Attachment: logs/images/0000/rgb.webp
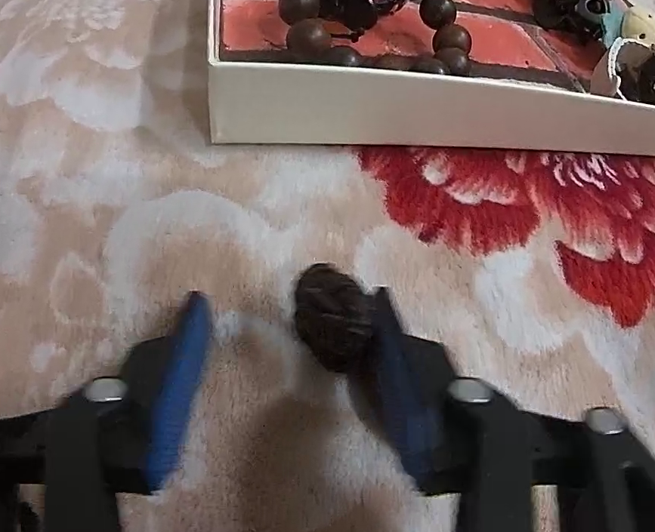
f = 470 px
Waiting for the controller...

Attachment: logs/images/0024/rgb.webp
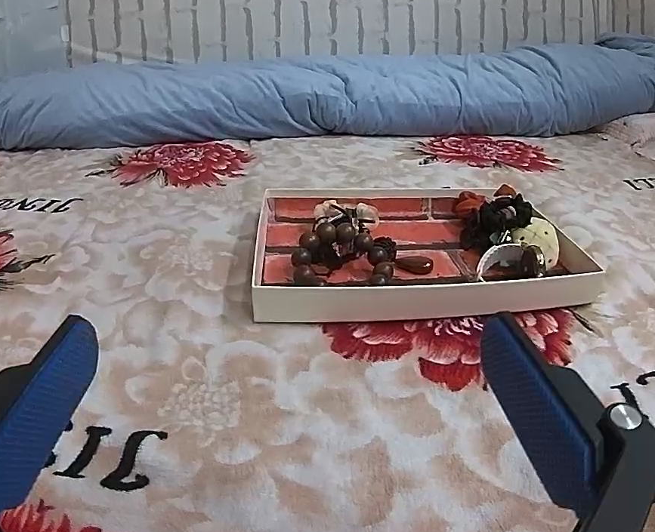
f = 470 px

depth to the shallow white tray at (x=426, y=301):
385 mm
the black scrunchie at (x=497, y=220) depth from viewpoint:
472 mm
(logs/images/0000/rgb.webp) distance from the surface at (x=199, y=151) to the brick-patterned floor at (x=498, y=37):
200 mm
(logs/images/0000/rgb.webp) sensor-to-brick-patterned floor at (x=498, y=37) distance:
248 mm
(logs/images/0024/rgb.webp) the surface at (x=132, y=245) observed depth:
503 mm
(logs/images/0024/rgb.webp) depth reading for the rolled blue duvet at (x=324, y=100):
923 mm
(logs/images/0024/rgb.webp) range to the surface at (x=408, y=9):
1238 mm
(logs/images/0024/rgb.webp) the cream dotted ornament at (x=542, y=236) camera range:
453 mm
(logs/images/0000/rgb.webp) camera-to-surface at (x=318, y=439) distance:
118 mm
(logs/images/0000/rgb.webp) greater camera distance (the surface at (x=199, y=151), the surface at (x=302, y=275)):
the surface at (x=199, y=151)
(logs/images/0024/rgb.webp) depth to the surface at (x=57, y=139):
868 mm
